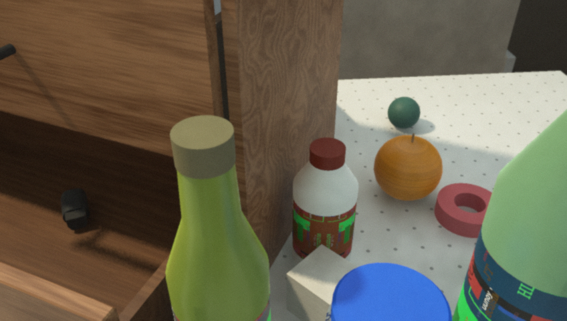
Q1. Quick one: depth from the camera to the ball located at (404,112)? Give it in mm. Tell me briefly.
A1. I'd say 640 millimetres.

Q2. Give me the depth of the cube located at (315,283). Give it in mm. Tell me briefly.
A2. About 396 millimetres.

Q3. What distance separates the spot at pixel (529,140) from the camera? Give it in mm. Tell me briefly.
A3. Depth: 644 millimetres.

